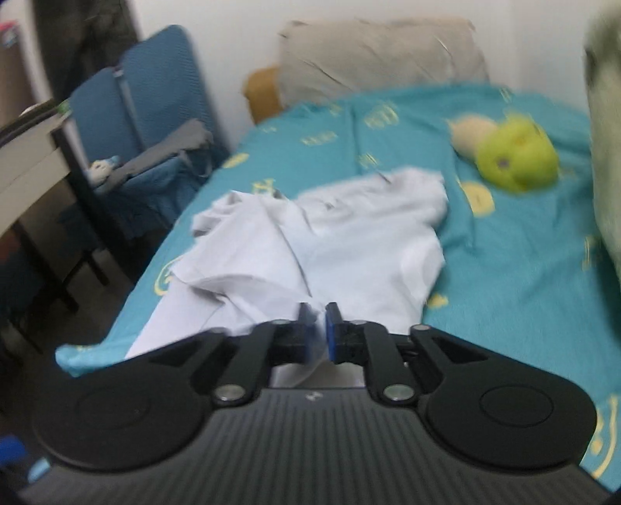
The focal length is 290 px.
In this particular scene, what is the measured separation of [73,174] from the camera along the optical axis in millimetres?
571

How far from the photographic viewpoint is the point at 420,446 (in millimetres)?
42

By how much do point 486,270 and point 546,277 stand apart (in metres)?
0.066

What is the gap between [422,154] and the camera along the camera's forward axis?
18.00 inches

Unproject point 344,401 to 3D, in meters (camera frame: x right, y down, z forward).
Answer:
(0.006, 0.036, 0.058)

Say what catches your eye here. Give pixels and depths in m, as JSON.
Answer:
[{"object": "garment", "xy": [330, 241], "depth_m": 0.231}, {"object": "sheet", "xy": [524, 272], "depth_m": 0.225}]

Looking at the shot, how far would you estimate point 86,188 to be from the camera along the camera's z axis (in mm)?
616

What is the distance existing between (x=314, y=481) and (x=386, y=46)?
1037 mm

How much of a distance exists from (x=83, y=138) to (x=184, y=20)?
839mm

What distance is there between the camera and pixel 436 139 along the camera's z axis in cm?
49.4

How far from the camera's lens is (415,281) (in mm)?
188

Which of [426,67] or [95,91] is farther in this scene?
[95,91]

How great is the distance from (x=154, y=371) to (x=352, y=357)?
0.060 meters

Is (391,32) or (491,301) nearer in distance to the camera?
(491,301)

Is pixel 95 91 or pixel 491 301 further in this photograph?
pixel 95 91

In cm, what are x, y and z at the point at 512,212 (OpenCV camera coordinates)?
(24.3, -3.7, 29.7)

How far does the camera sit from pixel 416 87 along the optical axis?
0.776 metres

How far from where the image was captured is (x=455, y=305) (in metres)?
0.220
